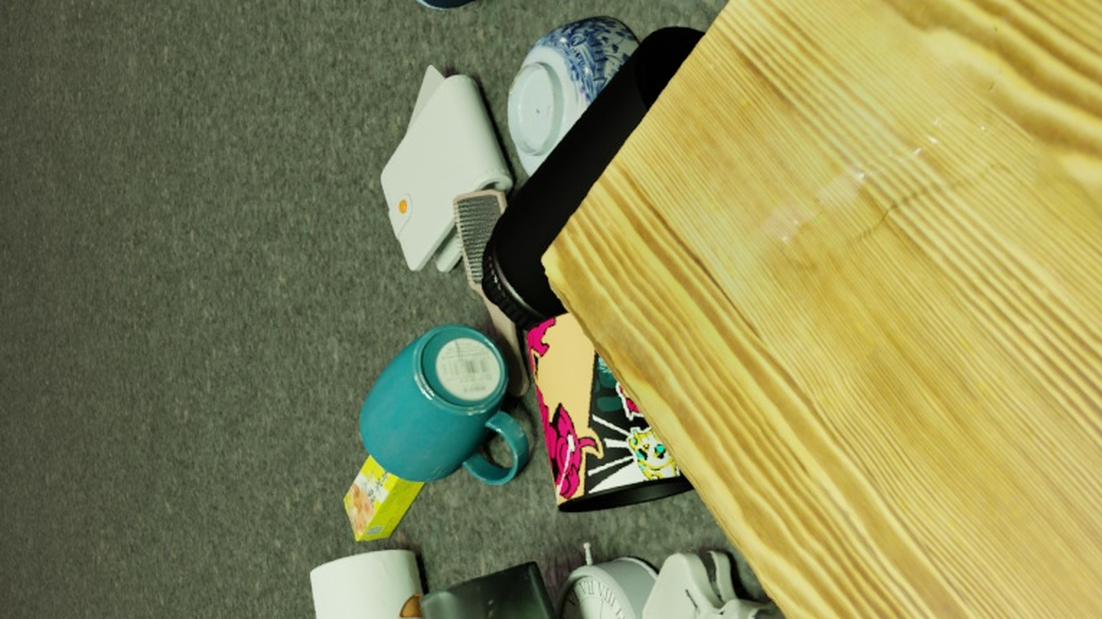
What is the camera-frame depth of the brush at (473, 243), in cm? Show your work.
Edge pixels: (488, 188), (512, 397)
Physical size across the view ≈ 13.6 cm
Size in the image = √((512 - 488)² + (397 - 188)²) = 210 px
Focal length ≈ 1320 px
Depth = focal length · physical size / size in the image = 1320 · 13.6 / 210 = 85.5 cm
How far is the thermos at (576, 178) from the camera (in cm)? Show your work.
Edge pixels: (672, 26), (520, 329)
Physical size across the view ≈ 18.2 cm
Size in the image = √((672 - 520)² + (329 - 26)²) = 339 px
Depth = focal length · physical size / size in the image = 1320 · 18.2 / 339 = 70.9 cm
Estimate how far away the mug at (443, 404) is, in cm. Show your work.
Edge pixels: (360, 434), (525, 434)
Physical size across the view ≈ 10.9 cm
Size in the image = 525 - 360 = 165 px
Depth = focal length · physical size / size in the image = 1320 · 10.9 / 165 = 87.2 cm
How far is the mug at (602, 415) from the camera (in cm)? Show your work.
Edge pixels: (532, 327), (646, 501)
Physical size across the view ≈ 11.5 cm
Size in the image = √((646 - 532)² + (501 - 327)²) = 208 px
Depth = focal length · physical size / size in the image = 1320 · 11.5 / 208 = 73.0 cm
